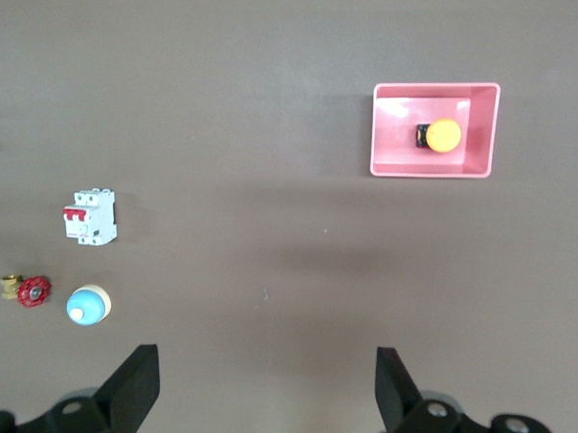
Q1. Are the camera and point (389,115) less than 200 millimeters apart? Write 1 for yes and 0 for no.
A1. 0

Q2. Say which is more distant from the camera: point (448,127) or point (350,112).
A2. Point (350,112) is farther.

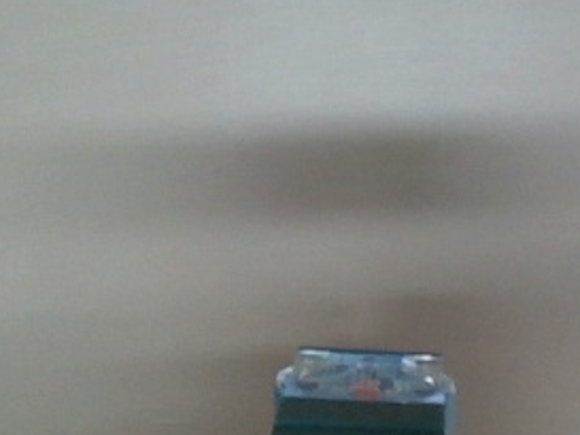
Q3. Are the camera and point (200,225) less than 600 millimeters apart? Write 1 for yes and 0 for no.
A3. 1

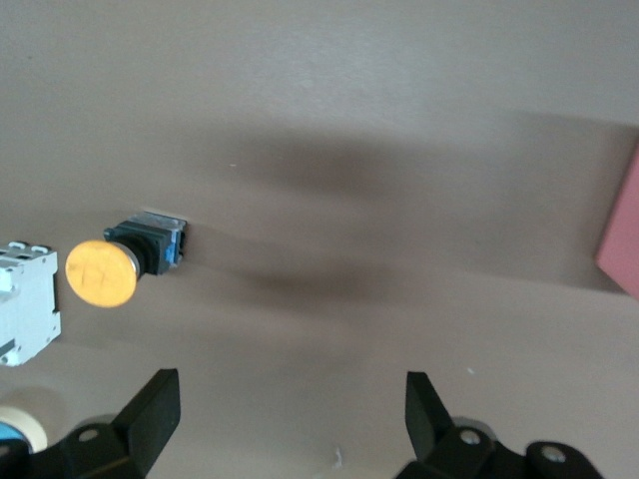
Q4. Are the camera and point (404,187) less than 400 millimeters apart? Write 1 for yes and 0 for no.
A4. 1

